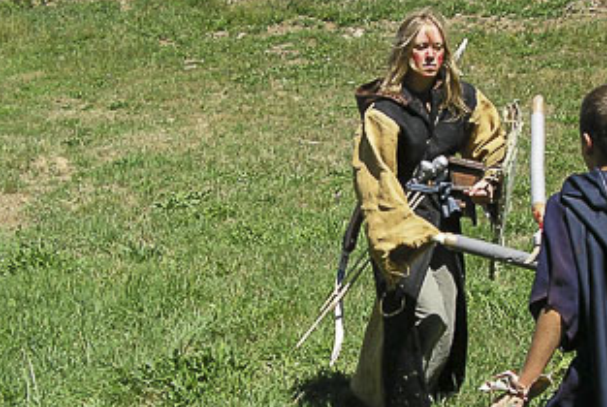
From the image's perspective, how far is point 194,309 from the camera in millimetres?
6752

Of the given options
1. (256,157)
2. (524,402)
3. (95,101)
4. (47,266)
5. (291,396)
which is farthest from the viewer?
(95,101)

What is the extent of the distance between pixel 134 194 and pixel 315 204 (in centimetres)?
222

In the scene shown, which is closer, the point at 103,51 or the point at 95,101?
the point at 95,101

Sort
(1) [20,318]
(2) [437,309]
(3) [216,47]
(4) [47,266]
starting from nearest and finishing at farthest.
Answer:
(2) [437,309]
(1) [20,318]
(4) [47,266]
(3) [216,47]

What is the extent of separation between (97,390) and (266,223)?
336 cm

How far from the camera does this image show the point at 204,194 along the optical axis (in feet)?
32.4

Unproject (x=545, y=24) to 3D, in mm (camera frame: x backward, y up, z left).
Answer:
(-17048, 3499, -4729)

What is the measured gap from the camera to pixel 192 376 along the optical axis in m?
5.64

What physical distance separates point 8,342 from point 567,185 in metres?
4.45

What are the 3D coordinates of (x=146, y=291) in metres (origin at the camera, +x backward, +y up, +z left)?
(-7.03, -0.69, 1.23)

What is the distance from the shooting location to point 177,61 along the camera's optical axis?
1851 centimetres

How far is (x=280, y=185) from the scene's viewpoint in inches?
395

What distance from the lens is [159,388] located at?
561cm

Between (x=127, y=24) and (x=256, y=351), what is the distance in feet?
55.0

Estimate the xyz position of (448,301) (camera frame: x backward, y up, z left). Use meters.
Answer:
(-4.65, -0.52, -0.77)

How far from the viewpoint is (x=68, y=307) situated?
6.79 m

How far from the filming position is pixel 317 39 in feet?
60.1

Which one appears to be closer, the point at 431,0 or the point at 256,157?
the point at 256,157

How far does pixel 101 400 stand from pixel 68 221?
416 centimetres

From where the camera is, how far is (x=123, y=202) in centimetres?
986

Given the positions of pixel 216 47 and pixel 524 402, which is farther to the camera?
pixel 216 47

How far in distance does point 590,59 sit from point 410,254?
1183 centimetres
